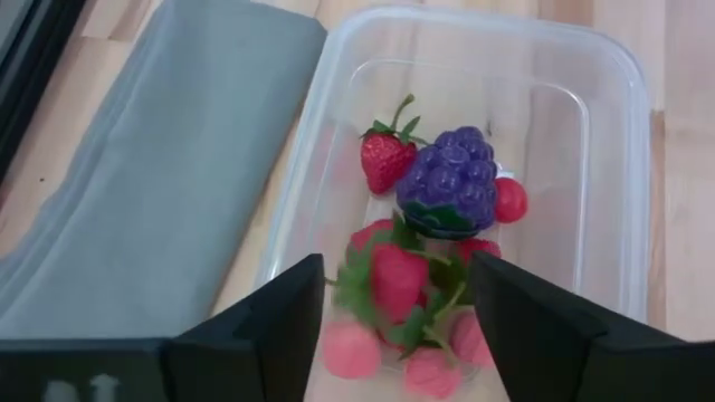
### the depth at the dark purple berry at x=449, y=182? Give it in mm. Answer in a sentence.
The dark purple berry at x=449, y=182 lies at roughly 161mm from the camera.

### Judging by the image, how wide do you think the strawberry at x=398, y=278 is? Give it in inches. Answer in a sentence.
The estimated width of the strawberry at x=398, y=278 is 0.9in.

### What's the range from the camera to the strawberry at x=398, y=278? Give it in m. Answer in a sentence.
The range from the camera to the strawberry at x=398, y=278 is 0.150m.

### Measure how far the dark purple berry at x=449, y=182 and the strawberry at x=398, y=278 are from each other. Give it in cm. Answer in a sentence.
The straight-line distance between the dark purple berry at x=449, y=182 and the strawberry at x=398, y=278 is 4.8cm.

